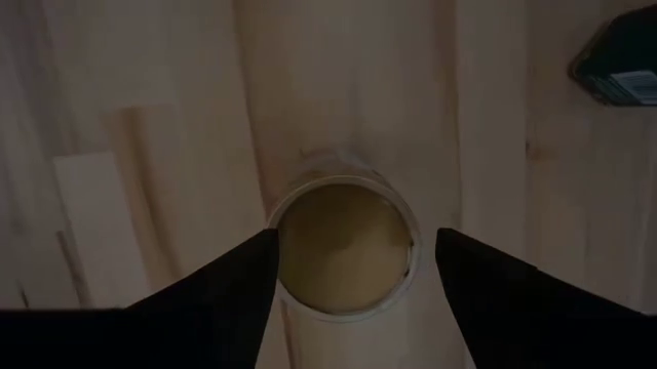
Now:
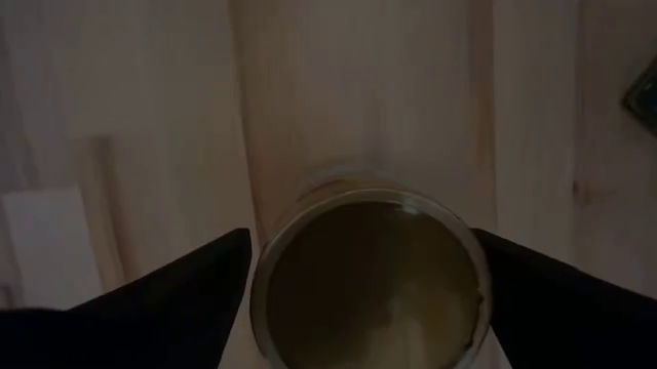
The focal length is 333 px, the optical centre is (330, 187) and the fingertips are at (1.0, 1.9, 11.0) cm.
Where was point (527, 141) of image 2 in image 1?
[485, 108]
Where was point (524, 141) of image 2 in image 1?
[483, 108]
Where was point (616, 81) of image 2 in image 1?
[562, 53]
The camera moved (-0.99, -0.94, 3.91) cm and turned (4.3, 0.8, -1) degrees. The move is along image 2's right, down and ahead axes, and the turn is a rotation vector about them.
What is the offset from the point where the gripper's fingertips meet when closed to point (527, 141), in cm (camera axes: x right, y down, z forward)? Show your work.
Match in image 1: (485, 108)
Lens distortion: small
With the camera's turn undone = (485, 108) rotated by (-4.3, -0.8, 1) degrees = (478, 137)
Shift in x = 478 - 527 = -49 px
Pixels from centre = 478 - 330 = 148 px
Depth = (focal length * move right - pixels from centre * move ahead) / shift = (333 * (-0.99) - 148 * 3.91) / (-49) = (-329.67 - 578.68) / (-49) = -908.35 / (-49) = 18.5 cm
Right of the camera = (x - centre x) * depth / focal length = (527 - 330) * 18.5 / 333 = 10.9 cm
Down from the camera = (y - centre y) * depth / focal length = (141 - 187) * 18.5 / 333 = -2.6 cm
Offset = (right, down, depth) - fingertips = (10.9, -2.6, 18.5) - (1.0, 1.9, 11.0) = (9.9, -4.5, 7.5) cm
Between the fingers? no
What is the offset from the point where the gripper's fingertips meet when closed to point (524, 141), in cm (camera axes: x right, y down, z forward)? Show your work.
Match in image 1: (483, 108)
Lens distortion: small
With the camera's turn undone = (483, 108) rotated by (-4.3, -0.8, 1) degrees = (476, 137)
Shift in x = 476 - 524 = -48 px
Pixels from centre = 476 - 330 = 146 px
Depth = (focal length * move right - pixels from centre * move ahead) / shift = (333 * (-0.99) - 146 * 3.91) / (-48) = (-329.67 - 570.86) / (-48) = -900.53 / (-48) = 18.8 cm
Right of the camera = (x - centre x) * depth / focal length = (524 - 330) * 18.8 / 333 = 11.0 cm
Down from the camera = (y - centre y) * depth / focal length = (141 - 187) * 18.8 / 333 = -2.6 cm
Offset = (right, down, depth) - fingertips = (11.0, -2.6, 18.8) - (1.0, 1.9, 11.0) = (10.0, -4.5, 7.8) cm
Between the fingers? no
